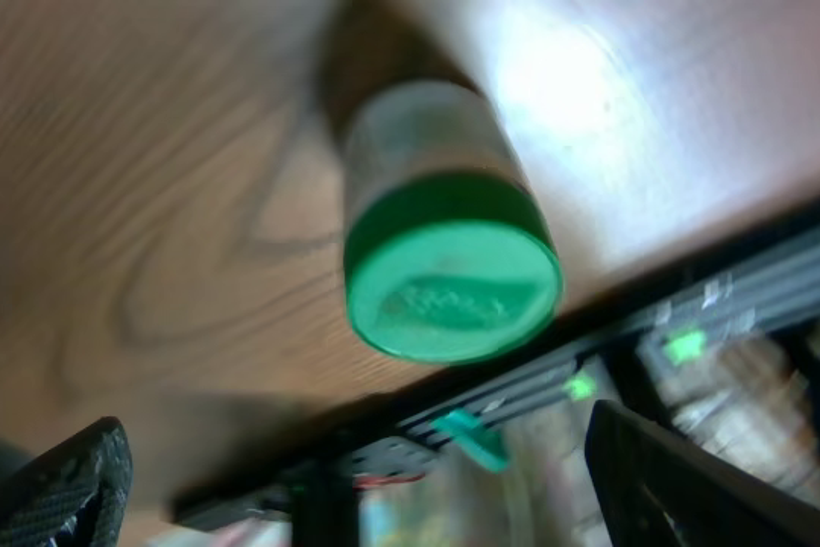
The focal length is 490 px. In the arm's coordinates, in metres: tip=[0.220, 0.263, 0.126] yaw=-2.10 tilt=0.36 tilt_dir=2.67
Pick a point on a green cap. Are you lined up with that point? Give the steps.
Green cap: at (451, 260)
Where the gripper would land: (342, 109)
Gap right in the image ~ 0.029 m
Gap up in the image ~ -0.002 m
Image right, in the arm's axes = (cos(yaw), sin(yaw)) = (cos(-2.10), sin(-2.10)) = (-0.505, -0.863)
Image up, in the arm's axes = (-sin(yaw), cos(yaw)) = (0.863, -0.505)
Move = gap right * image right + gap up * image up = 0.029 * (-0.505, -0.863) + (-0.002) * (0.863, -0.505) = (-0.016, -0.024) m
Goal = tip + move = (0.220, 0.263) + (-0.016, -0.024) = (0.204, 0.239) m
Distance to move = sqrt((-0.016)**2 + (-0.024)**2) = 0.029 m
Lined up (within 0.02 m)? 0.029 >= 0.02, so no
